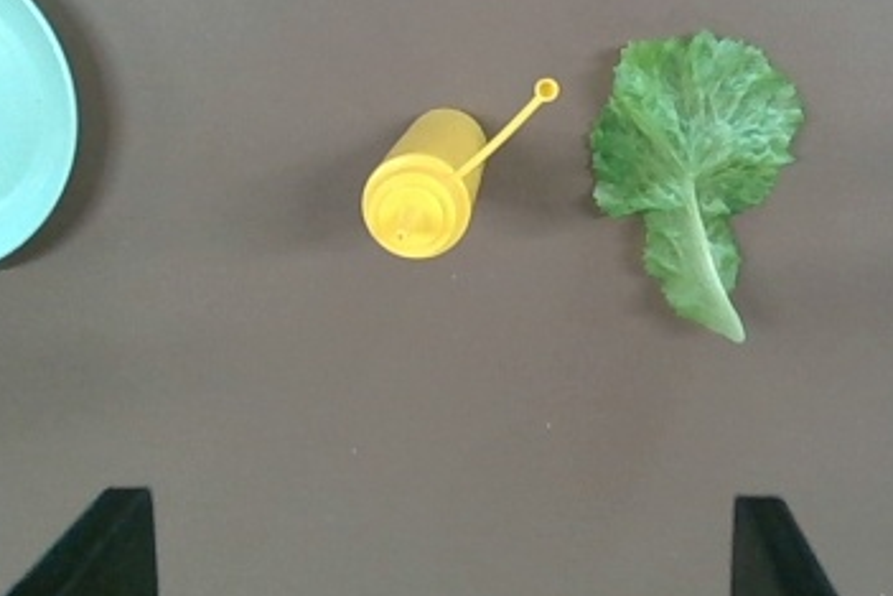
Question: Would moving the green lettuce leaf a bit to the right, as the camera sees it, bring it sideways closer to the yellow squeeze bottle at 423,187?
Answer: no

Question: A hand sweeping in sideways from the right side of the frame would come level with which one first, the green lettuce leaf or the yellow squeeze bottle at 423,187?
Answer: the green lettuce leaf

